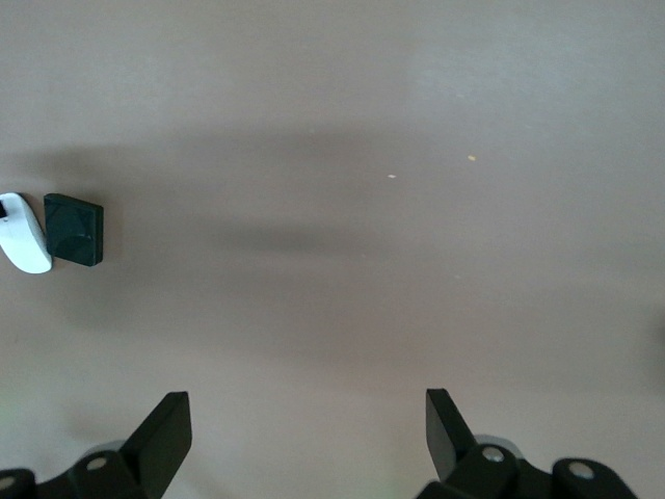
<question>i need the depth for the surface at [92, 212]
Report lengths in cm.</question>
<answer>49.5</answer>
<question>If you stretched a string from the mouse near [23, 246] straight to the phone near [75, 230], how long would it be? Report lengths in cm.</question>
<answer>8.6</answer>
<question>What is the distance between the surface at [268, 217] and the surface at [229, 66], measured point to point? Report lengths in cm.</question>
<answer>16.8</answer>
